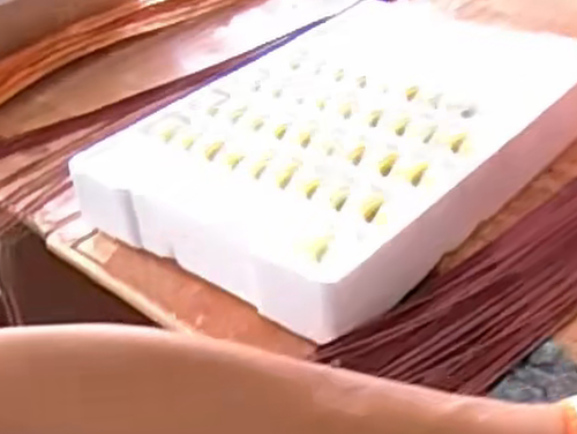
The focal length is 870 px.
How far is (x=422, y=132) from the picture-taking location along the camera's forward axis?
2.321 ft

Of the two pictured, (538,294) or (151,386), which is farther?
(538,294)

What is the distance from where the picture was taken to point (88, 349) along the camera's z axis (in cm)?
32.9

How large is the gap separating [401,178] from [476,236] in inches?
3.10

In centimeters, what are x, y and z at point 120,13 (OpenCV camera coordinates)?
(-21.3, -25.9, 110.1)

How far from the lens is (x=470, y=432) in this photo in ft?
1.04

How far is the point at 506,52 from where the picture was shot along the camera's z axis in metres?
0.81

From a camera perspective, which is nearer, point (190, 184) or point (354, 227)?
point (354, 227)

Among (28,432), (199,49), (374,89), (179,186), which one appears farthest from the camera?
(199,49)

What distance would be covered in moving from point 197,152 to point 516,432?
1.586 feet

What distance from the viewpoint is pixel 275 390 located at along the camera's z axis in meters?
0.32

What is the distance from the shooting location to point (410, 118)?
731mm

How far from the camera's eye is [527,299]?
0.61 meters

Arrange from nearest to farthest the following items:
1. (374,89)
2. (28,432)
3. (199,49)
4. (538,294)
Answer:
(28,432) → (538,294) → (374,89) → (199,49)

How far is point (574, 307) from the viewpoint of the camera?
1.989 feet

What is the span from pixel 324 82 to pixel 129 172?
0.687ft

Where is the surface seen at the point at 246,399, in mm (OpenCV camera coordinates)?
(-15, 67, 323)

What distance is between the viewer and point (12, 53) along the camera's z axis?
1033 mm

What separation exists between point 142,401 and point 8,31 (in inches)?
31.95

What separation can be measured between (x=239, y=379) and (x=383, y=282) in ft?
0.91

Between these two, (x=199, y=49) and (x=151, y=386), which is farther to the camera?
(x=199, y=49)

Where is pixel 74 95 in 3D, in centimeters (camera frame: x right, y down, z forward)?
(-24.8, -14.1, 100.9)

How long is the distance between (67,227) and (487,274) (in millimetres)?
363
